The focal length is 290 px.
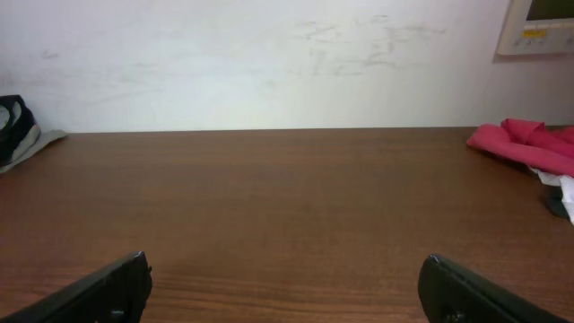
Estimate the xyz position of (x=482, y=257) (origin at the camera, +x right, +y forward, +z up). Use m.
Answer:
(0.210, 0.305, -0.103)

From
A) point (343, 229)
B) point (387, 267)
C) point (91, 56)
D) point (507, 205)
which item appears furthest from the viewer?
point (91, 56)

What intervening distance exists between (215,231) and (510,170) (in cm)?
45.2

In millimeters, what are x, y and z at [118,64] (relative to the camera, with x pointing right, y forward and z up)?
(-342, 596, 199)

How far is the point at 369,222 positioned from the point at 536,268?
16.7 cm

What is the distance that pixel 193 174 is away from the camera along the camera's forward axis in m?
0.487

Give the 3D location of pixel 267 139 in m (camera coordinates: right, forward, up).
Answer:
(-0.034, 0.590, 0.042)

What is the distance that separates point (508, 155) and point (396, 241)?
275 millimetres

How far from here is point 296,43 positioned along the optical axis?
55.3cm

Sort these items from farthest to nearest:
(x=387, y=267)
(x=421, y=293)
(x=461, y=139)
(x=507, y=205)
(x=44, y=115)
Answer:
(x=44, y=115)
(x=461, y=139)
(x=507, y=205)
(x=387, y=267)
(x=421, y=293)

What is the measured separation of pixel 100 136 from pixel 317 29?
1.717ft

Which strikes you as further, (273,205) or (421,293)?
(273,205)

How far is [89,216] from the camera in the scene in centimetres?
40.2

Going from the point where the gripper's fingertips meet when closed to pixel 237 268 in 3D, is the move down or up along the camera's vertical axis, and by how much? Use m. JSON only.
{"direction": "down", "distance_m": 0.080}

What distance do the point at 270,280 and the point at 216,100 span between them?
0.428 metres

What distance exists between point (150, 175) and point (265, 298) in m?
0.317

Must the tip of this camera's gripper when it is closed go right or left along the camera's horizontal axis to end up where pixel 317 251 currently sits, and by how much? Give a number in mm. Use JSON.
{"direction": "right", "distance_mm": 38}

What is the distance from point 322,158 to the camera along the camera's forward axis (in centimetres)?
51.1

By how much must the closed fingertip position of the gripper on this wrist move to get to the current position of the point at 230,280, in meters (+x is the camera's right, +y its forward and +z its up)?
(-0.055, 0.202, -0.088)

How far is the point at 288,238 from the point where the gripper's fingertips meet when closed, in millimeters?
258

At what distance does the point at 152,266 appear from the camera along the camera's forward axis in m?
0.318

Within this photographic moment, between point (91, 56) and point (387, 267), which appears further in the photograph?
point (91, 56)

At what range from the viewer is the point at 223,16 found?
1.772 ft

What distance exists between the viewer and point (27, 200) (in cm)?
44.6

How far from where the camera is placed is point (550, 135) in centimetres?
46.0

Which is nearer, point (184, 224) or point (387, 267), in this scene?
point (387, 267)

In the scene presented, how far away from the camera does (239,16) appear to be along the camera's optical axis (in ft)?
1.766
